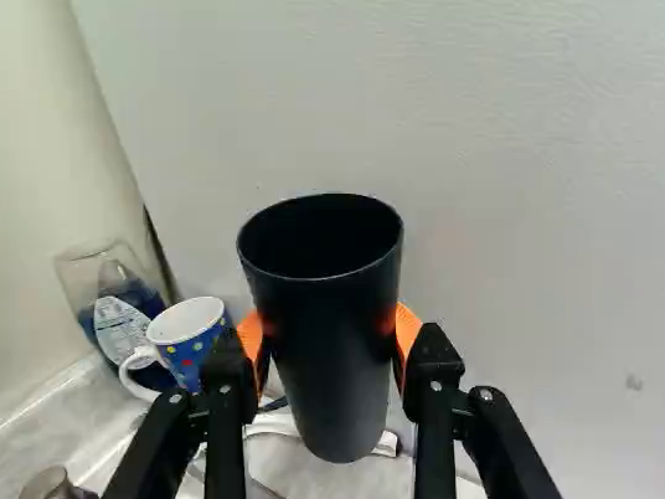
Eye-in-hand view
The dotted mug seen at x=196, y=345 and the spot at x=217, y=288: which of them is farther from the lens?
That would be the spot at x=217, y=288.
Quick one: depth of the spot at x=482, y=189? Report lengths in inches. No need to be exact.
Roughly 7 inches.
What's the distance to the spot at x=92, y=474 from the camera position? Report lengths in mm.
It's roughly 326 millimeters from the lens.
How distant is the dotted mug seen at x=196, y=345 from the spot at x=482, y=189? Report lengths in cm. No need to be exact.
My estimate is 31 centimeters.
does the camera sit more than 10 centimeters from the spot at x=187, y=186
Yes
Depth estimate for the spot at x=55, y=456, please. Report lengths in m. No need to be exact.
0.33 meters.
